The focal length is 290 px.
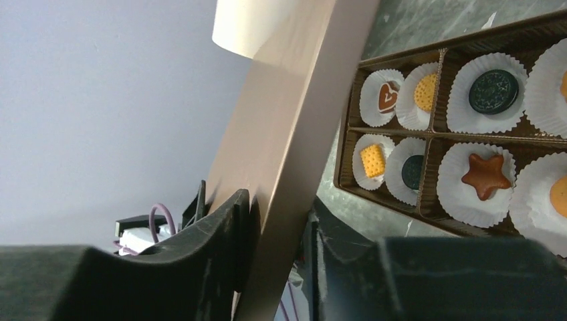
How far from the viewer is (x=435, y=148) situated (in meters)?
0.33

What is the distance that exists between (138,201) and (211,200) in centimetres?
58.0

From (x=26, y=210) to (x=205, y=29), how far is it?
610 mm

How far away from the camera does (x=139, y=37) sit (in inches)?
25.21

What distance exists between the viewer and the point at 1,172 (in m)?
0.64

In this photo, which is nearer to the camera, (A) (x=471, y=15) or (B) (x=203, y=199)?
(B) (x=203, y=199)

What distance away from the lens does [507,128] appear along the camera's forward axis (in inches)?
11.18

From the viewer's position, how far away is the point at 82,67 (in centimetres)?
62.3

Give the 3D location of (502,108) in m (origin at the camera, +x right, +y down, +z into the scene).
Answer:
(0.219, -0.052, 0.294)

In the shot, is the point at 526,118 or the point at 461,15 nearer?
the point at 526,118

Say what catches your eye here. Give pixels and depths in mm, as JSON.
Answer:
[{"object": "orange round", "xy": [425, 91], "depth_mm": 374}, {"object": "orange square", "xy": [372, 160], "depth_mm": 451}, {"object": "brown star", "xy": [486, 175], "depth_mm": 301}, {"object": "heart", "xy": [388, 96], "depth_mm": 433}, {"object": "black round", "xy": [493, 91], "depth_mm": 299}]

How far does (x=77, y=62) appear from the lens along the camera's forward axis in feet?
2.02

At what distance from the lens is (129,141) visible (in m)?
0.71

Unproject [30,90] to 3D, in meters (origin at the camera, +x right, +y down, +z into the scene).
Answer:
(-0.546, -0.145, 0.606)

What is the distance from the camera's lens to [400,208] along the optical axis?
0.36m

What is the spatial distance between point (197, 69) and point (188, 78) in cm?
3.2

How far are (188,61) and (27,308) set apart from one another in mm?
741

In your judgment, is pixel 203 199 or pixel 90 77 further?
pixel 90 77
